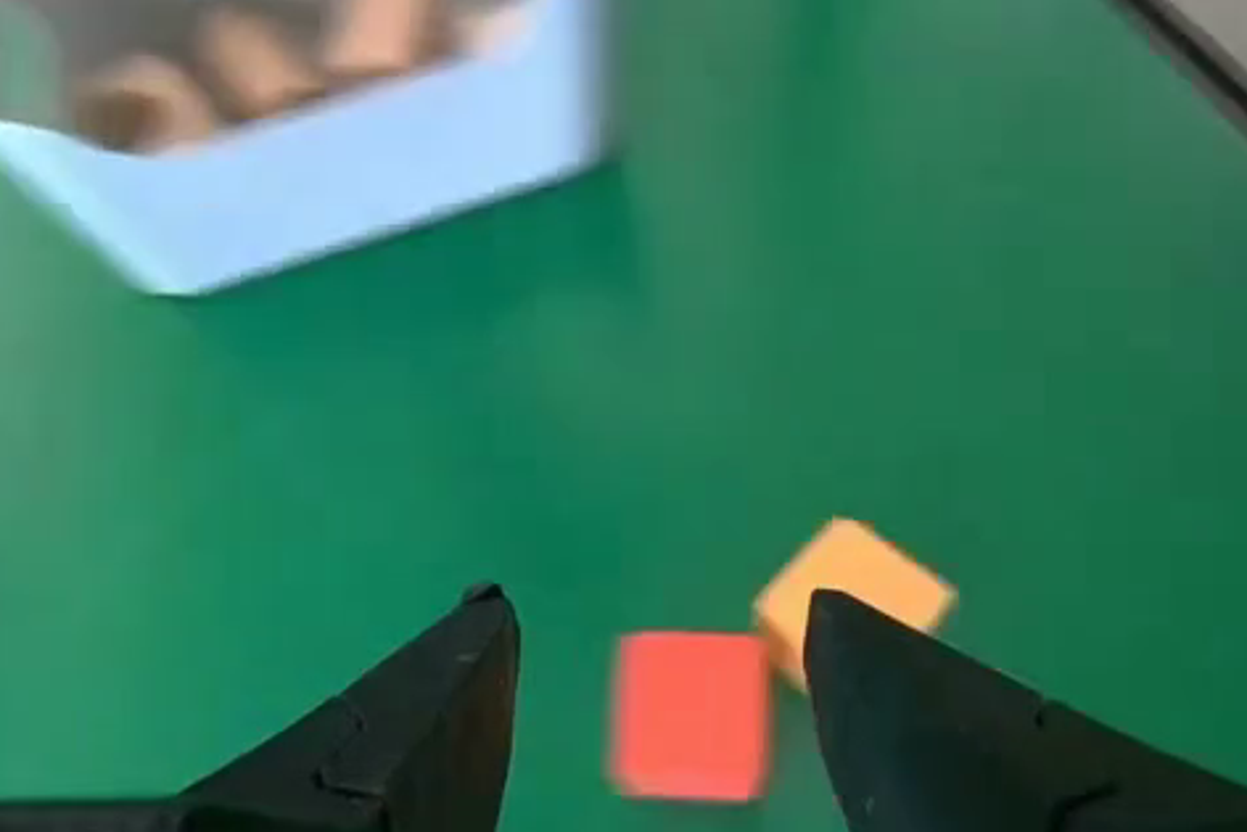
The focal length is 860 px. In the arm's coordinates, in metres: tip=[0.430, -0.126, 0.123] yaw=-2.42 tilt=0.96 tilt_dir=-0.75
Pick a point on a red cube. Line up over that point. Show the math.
Red cube: pixel (688, 756)
Spot straight below the gripper: (688, 789)
Gap right in the image ≈ 0.000 m
Gap up in the image ≈ 0.006 m
Image right, in the arm's axes = (cos(yaw), sin(yaw)) = (cos(-2.42), sin(-2.42)) = (-0.751, -0.661)
Image up, in the arm's axes = (-sin(yaw), cos(yaw)) = (0.661, -0.751)
Move = gap right × image right + gap up × image up = 0.000 × (-0.751, -0.661) + 0.006 × (0.661, -0.751) = (0.004, -0.005) m
Goal = tip + move = (0.430, -0.126) + (0.004, -0.005) = (0.434, -0.131) m
Length of the move = √(0.004² + (-0.005)²) = 0.006 m
Already lined up (within 0.02 m)? 0.006 < 0.02, so yes
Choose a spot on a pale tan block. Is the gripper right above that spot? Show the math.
Pale tan block: pixel (846, 561)
Spot straight below the gripper: (688, 789)
Gap right in the image ≈ 0.038 m
Gap up in the image ≈ 0.045 m
Image right, in the arm's axes = (cos(yaw), sin(yaw)) = (cos(-2.42), sin(-2.42)) = (-0.751, -0.661)
Image up, in the arm's axes = (-sin(yaw), cos(yaw)) = (0.661, -0.751)
Move = gap right × image right + gap up × image up = 0.038 × (-0.751, -0.661) + 0.045 × (0.661, -0.751) = (0.001, -0.059) m
Goal = tip + move = (0.430, -0.126) + (0.001, -0.059) = (0.431, -0.185) m
Length of the move = √(0.001² + (-0.059)²) = 0.059 m
Lined up (within 0.02 m)? 0.059 ≥ 0.02, so no
